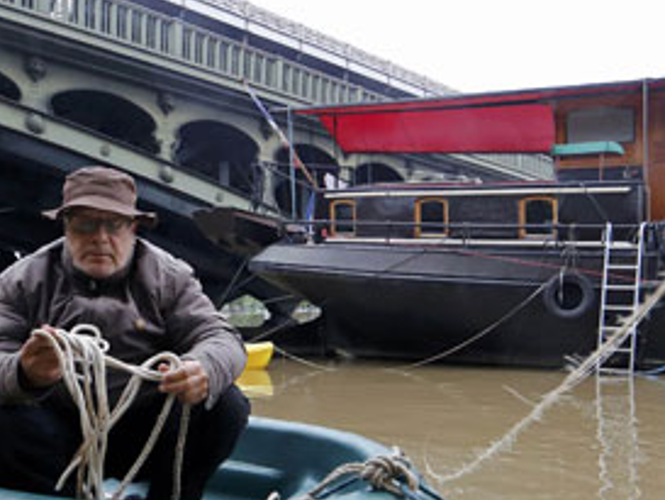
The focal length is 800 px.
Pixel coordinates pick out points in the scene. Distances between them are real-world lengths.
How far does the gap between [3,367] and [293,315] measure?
41.9 ft

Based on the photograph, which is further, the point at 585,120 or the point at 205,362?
the point at 585,120

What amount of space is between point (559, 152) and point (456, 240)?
2.02 m

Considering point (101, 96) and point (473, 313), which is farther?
point (101, 96)

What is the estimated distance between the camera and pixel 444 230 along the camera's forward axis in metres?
11.5

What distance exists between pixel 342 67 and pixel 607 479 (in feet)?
62.8

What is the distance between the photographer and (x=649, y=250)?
10482 millimetres

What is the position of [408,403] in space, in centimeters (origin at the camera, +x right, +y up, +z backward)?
(69, -145, -760)

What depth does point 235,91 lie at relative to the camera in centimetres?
1557

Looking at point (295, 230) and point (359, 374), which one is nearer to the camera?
point (359, 374)

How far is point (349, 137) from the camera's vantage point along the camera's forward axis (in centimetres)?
1316

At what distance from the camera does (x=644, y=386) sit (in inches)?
346

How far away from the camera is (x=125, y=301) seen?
2753mm

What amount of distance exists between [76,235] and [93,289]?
21 centimetres

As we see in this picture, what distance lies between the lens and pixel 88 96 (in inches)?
618

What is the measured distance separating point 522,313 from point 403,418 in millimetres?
4427

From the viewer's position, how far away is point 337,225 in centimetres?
1150

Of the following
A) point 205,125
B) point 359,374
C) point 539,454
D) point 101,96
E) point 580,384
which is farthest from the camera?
point 205,125

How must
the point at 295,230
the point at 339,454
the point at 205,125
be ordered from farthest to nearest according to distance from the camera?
1. the point at 205,125
2. the point at 295,230
3. the point at 339,454

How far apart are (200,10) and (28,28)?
6.76m

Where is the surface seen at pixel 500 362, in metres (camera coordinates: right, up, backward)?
(2.25, -1.53, -11.05)

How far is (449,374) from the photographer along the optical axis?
1022 cm

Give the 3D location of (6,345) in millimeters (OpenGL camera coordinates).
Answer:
(-1106, -322, -2599)
